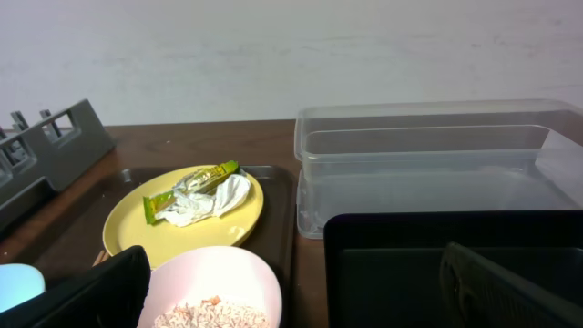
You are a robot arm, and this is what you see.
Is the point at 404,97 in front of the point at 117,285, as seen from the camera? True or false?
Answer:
False.
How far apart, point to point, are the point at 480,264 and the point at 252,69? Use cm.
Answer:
That's roughly 55.5 cm.
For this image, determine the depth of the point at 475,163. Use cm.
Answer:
Close to 28.7 cm.
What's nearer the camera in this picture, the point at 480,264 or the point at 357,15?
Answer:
The nearer one is the point at 480,264.
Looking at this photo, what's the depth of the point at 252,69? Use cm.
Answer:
The camera is 57.7 cm from the point at 252,69.
